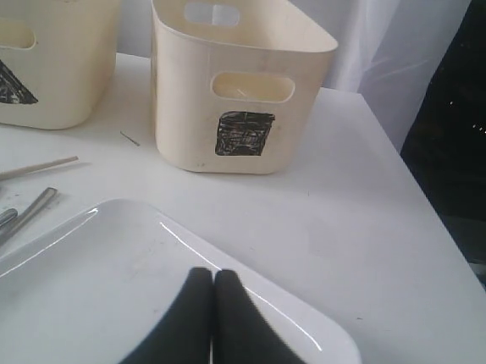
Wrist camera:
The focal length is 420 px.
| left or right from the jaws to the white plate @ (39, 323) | left |
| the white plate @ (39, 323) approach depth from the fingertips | 12cm |
